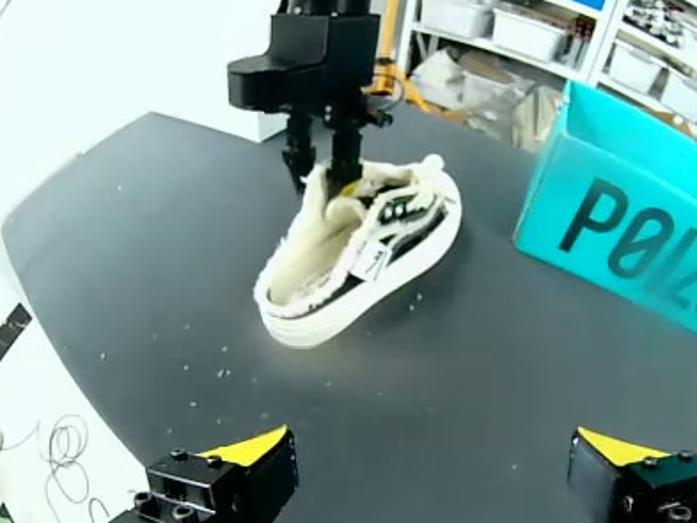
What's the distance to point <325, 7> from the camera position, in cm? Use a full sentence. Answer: The z-distance from the camera to point <325, 7> is 22.3cm.
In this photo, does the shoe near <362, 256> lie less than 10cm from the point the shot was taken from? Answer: no
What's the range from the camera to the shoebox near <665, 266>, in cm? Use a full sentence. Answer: The shoebox near <665, 266> appears at a camera distance of 29.8cm.
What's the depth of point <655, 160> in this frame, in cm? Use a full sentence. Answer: The distance from the camera to point <655, 160> is 44.5cm.
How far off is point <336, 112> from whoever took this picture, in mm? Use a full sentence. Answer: Point <336, 112> sits 286mm from the camera.
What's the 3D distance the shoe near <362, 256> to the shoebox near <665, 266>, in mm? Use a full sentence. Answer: A string stretched from the shoe near <362, 256> to the shoebox near <665, 266> would measure 326mm.
